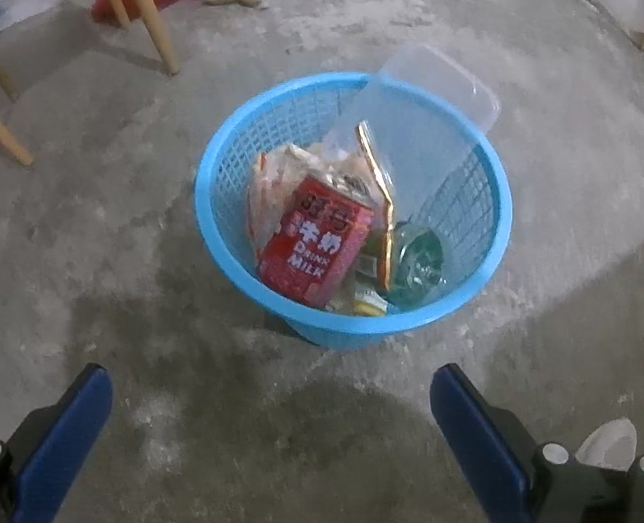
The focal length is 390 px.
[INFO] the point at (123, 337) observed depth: 44 cm.
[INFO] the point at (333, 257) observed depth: 26 cm.
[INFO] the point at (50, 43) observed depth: 78 cm.
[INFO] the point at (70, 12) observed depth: 85 cm.
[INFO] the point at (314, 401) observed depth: 41 cm.
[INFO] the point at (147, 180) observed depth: 55 cm.
